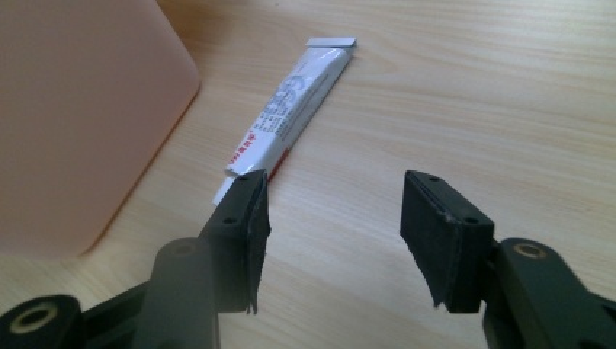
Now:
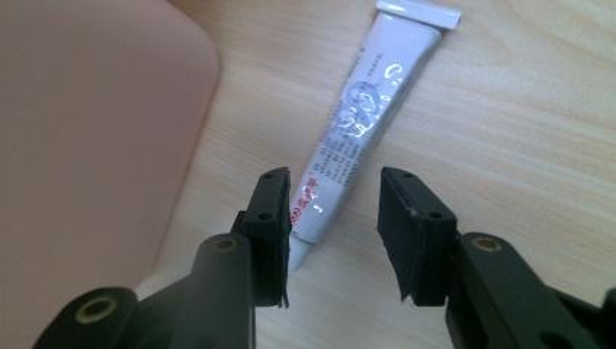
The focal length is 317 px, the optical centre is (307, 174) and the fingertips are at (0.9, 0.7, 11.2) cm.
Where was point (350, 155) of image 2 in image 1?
[281, 114]
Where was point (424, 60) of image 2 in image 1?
[338, 69]
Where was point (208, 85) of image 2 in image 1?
[190, 91]
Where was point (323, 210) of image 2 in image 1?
[258, 153]
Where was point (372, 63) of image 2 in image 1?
[301, 66]
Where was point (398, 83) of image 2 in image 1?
[318, 75]
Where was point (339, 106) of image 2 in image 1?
[276, 91]
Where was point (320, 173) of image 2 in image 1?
[258, 130]
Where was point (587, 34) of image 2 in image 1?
[441, 53]
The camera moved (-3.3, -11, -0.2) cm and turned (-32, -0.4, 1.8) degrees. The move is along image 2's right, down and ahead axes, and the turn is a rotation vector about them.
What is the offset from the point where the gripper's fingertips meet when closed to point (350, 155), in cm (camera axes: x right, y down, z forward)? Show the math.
Match in image 1: (281, 114)
Lens distortion: small
Without the rotation = (281, 114) rotated by (32, 0.4, -1.8) degrees = (269, -117)
Parallax in y = -117 - 155 = -272 px
Pixels from centre = -117 - 174 = -291 px
Depth = (focal length * move down - pixels from centre * move ahead) / parallax = (317 * (-11) - (-291) * (-0.2)) / (-272) = (-3487 - 58.2) / (-272) = -3545.2 / (-272) = 13.0 cm
Right of the camera = (x - centre x) * depth / focal length = (350 - 307) * 13.0 / 317 = 1.8 cm
Down from the camera = (y - centre y) * depth / focal length = (155 - 174) * 13.0 / 317 = -0.8 cm
From the fingertips = (right, down, depth) - fingertips = (1.8, -0.8, 13.0) - (0.9, 0.7, 11.2) = (0.9, -1.5, 1.8) cm
Between the fingers? no
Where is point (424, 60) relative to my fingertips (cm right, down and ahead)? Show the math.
Match in image 1: (338, 69)
Lens distortion: small
Without the rotation = (338, 69) rotated by (32, 0.4, -1.8) degrees = (347, -210)
Parallax in y = -210 - 60 = -270 px
Pixels from centre = -210 - 174 = -384 px
Depth = (focal length * move down - pixels from centre * move ahead) / parallax = (317 * (-11) - (-384) * (-0.2)) / (-270) = (-3487 - 76.8) / (-270) = -3563.8 / (-270) = 13.2 cm
Right of the camera = (x - centre x) * depth / focal length = (424 - 307) * 13.2 / 317 = 4.9 cm
Down from the camera = (y - centre y) * depth / focal length = (60 - 174) * 13.2 / 317 = -4.7 cm
From the fingertips = (right, down, depth) - fingertips = (4.9, -4.7, 13.2) - (0.9, 0.7, 11.2) = (4.0, -5.4, 2.0) cm
Between the fingers? no
